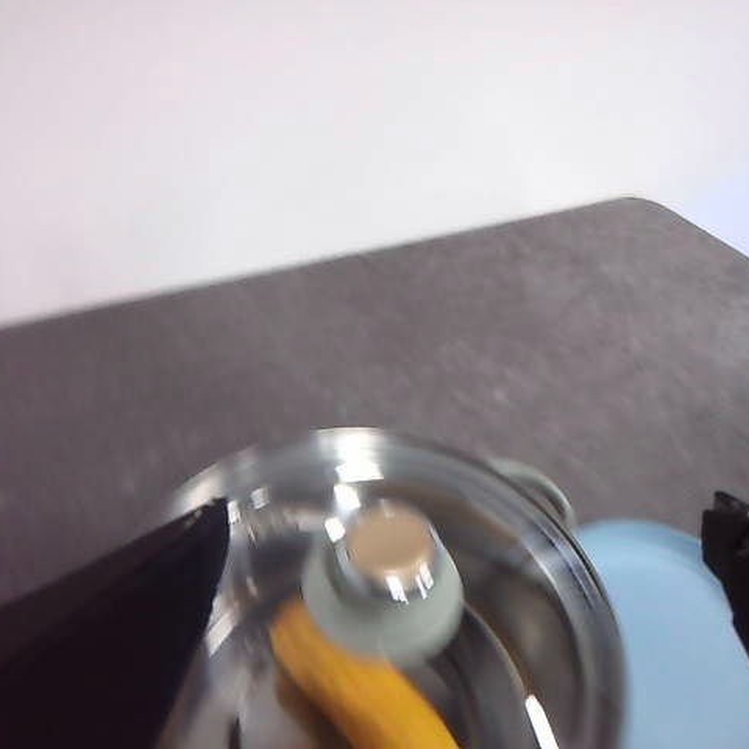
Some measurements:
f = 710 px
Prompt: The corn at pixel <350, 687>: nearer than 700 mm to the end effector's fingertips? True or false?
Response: True.

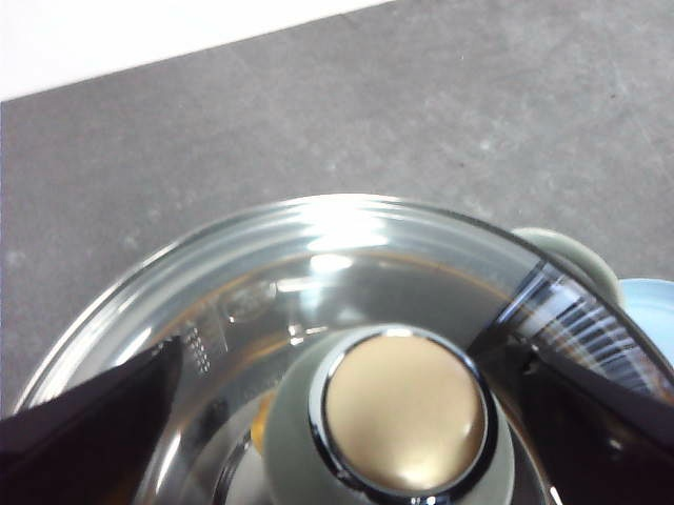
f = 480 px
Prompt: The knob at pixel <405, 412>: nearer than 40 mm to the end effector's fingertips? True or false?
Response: True.

